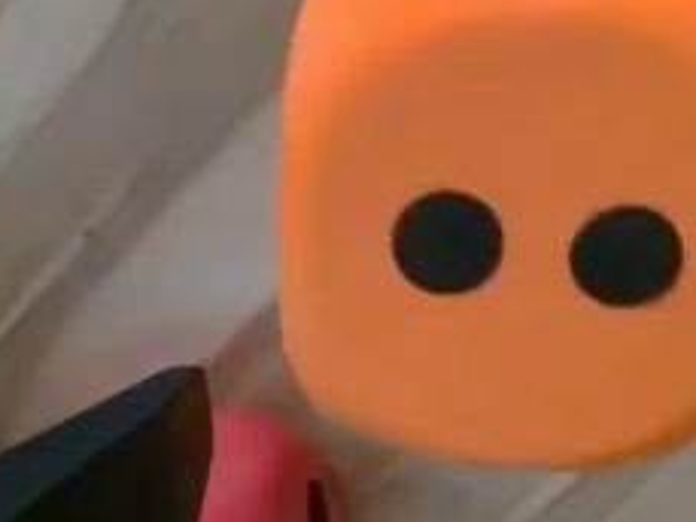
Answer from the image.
Of the spot at (405, 180) and the spot at (132, 204), the one nearer the lens is the spot at (405, 180).
The spot at (509, 256) and the spot at (287, 286) sit about 4cm from each other.
The real-world distance between the spot at (405, 180) and the orange die located at (539, 207) is approximately 2cm.
The distance from the camera to the spot at (162, 462) is 10cm.
The orange die located at (539, 207) is at a depth of 15cm.
